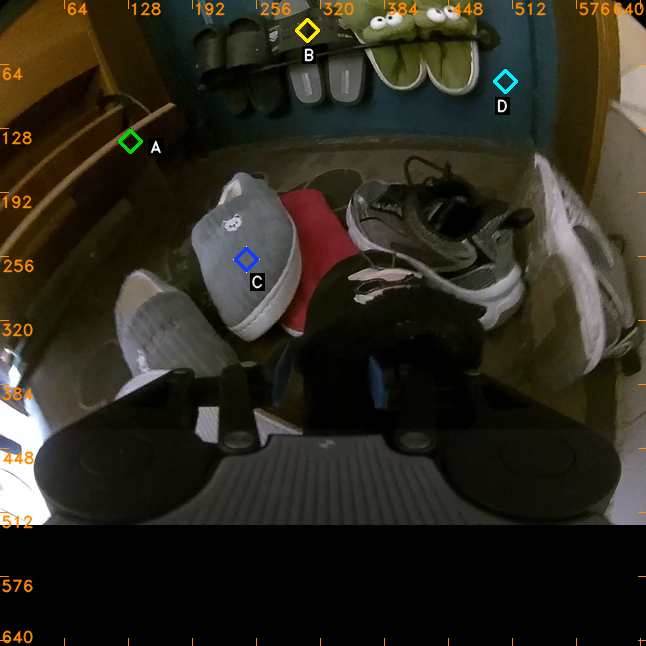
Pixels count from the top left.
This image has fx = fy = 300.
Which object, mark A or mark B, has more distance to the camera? mark B
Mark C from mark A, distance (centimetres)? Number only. 30
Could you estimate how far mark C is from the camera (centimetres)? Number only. 28
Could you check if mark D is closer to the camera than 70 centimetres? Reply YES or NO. YES
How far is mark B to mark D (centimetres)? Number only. 38
